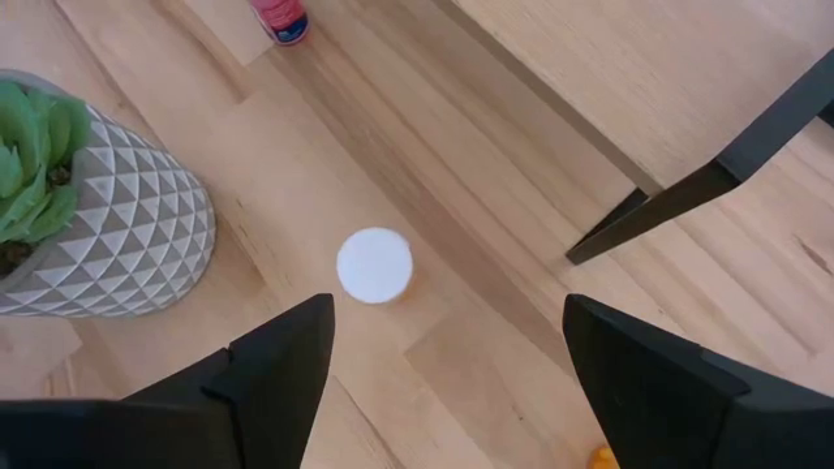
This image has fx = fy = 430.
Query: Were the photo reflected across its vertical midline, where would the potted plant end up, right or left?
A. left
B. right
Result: B. right
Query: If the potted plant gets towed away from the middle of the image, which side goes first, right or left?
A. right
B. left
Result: B. left
